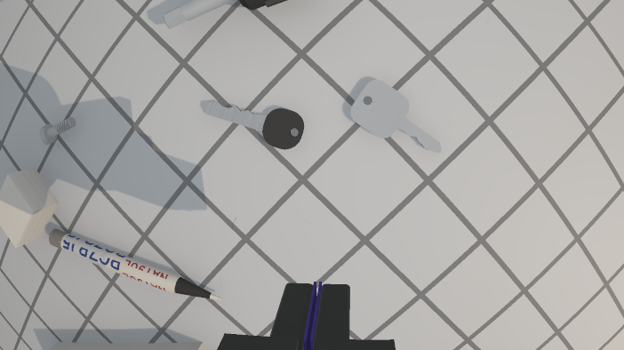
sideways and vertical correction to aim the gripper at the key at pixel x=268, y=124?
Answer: 1.1 in left; 2.1 in up
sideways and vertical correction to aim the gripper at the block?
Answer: 6.8 in left; 0.9 in up
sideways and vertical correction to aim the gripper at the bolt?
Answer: 6.2 in left; 2.4 in up
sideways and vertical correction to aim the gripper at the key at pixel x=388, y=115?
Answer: 1.1 in right; 2.3 in up
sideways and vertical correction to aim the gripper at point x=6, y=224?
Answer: 7.7 in left; 0.4 in up
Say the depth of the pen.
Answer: roughly 7.1 in
